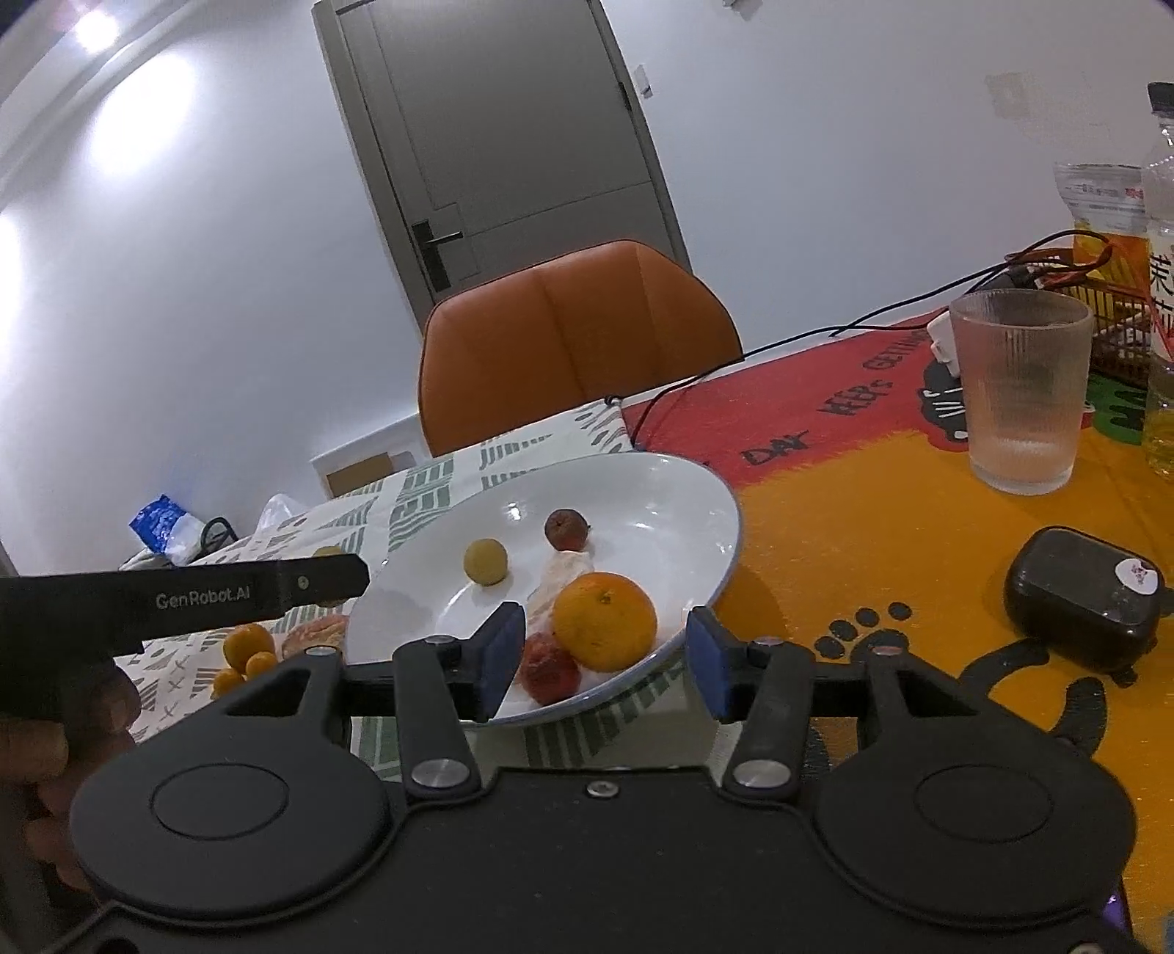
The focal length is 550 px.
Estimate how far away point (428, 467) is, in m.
0.550
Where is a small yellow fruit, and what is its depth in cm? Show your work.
Pixel: (486, 564)
Opposite edges: (485, 539), (485, 585)
Apparent span = 585 - 539 = 46 px
Actual span ≈ 2.7 cm
Distance from the camera = focal length · actual span / apparent span = 550 · 2.7 / 46 = 32.3 cm
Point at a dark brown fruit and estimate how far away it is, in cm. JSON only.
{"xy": [548, 671], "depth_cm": 21.2}
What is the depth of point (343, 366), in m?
1.617
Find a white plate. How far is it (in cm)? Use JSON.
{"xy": [666, 521], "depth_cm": 28.8}
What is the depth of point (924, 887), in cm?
3.4
